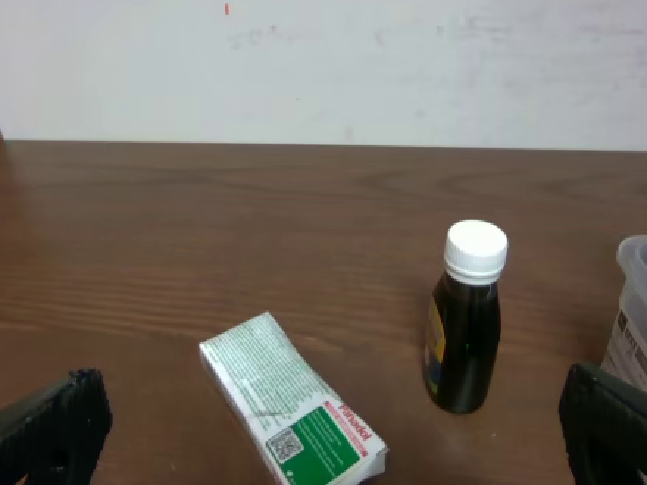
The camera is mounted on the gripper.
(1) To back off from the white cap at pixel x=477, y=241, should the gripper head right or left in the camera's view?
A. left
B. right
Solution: A
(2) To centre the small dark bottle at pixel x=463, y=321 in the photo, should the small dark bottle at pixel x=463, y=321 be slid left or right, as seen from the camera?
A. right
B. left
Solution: B
